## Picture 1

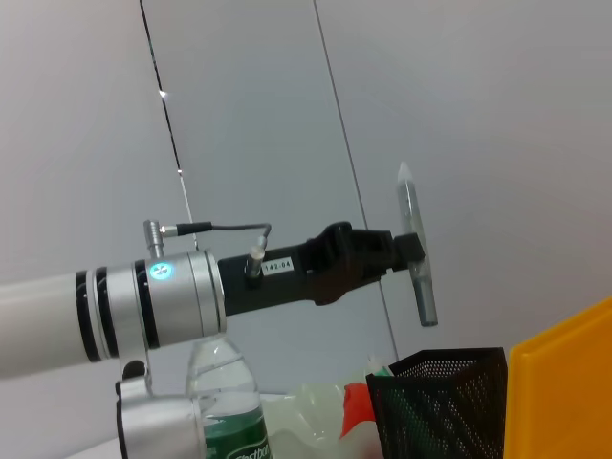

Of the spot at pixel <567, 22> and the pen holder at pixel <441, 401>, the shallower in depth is the pen holder at pixel <441, 401>.
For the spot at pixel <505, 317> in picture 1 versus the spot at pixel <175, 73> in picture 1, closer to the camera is the spot at pixel <505, 317> in picture 1.
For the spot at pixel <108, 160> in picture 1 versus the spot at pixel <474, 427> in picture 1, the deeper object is the spot at pixel <108, 160> in picture 1.
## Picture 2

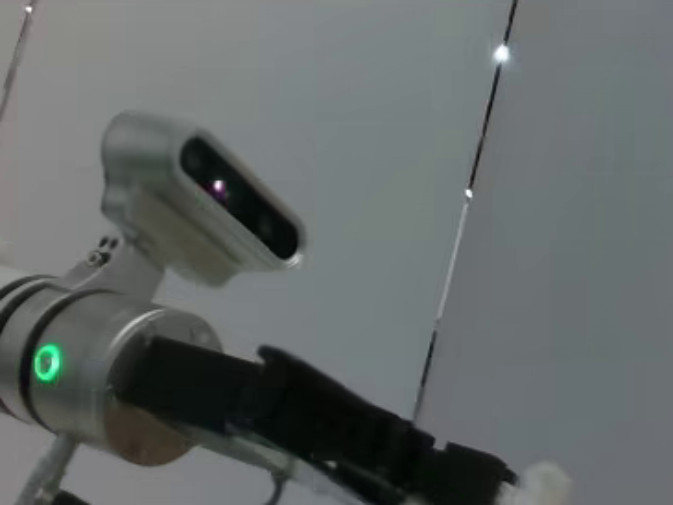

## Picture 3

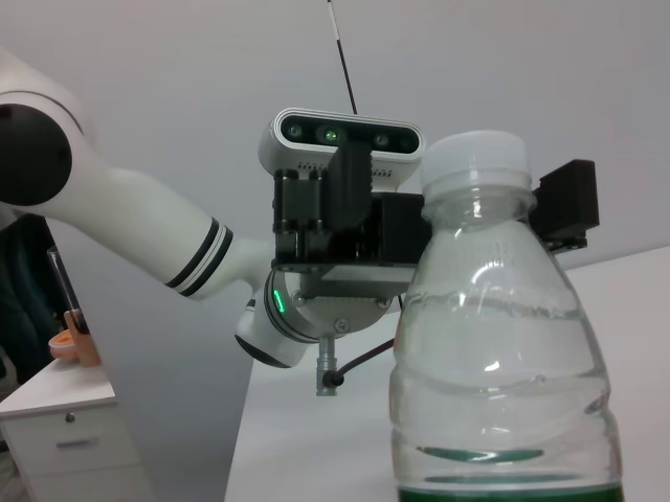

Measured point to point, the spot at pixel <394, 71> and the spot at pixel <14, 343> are 210.6cm apart.
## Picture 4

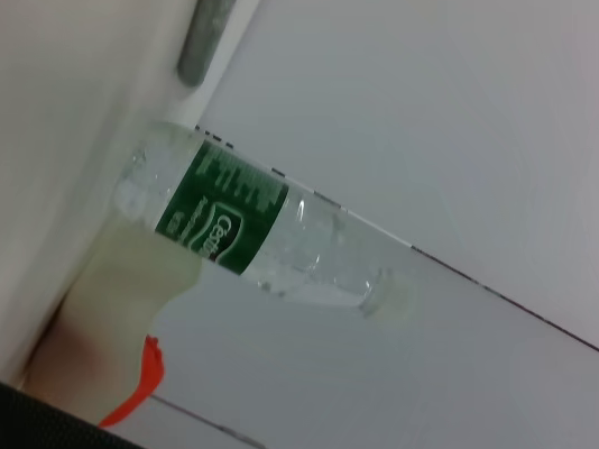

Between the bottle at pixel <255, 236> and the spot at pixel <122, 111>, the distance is 11.8cm.
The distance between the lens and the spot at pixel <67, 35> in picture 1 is 94.1cm.
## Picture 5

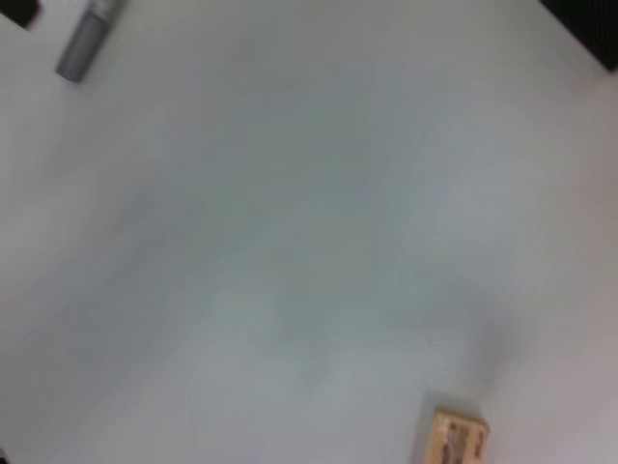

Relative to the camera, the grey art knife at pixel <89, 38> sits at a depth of 28.4cm.
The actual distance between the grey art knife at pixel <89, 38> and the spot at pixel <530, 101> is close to 20.8cm.
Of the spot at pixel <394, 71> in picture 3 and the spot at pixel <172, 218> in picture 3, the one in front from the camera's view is the spot at pixel <172, 218> in picture 3.
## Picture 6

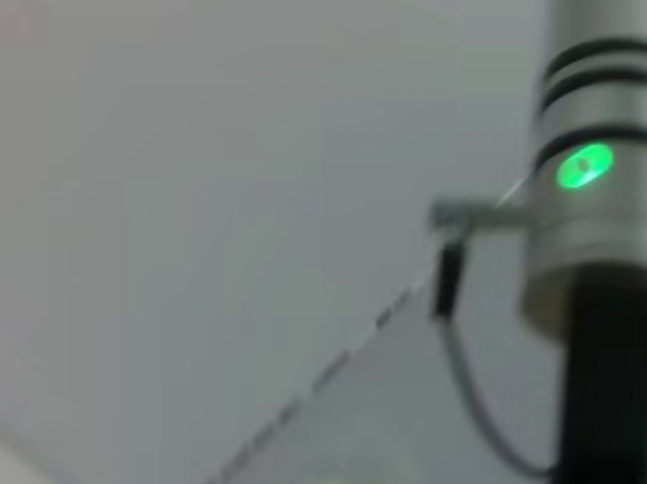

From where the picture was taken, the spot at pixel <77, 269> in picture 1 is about 88.7cm away.
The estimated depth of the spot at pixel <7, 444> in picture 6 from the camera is 95.8cm.
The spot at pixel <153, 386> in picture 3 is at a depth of 83.8cm.
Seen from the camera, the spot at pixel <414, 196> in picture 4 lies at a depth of 91.5cm.
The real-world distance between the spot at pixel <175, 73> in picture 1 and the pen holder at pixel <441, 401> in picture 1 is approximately 79.6cm.
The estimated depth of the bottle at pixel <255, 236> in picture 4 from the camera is 35.7cm.
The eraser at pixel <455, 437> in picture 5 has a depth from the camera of 23.4cm.
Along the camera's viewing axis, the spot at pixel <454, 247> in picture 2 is 101.3cm out.
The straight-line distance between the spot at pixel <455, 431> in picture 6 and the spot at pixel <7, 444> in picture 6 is 32.0cm.
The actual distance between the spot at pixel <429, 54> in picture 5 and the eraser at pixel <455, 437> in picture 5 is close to 16.7cm.
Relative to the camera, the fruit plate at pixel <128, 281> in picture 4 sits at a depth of 38.4cm.
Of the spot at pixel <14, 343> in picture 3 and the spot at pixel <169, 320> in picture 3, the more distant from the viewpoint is the spot at pixel <14, 343> in picture 3.
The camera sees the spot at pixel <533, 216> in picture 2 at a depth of 91.9cm.
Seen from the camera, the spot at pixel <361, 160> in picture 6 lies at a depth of 101.4cm.
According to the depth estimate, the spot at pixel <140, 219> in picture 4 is 36.0cm from the camera.
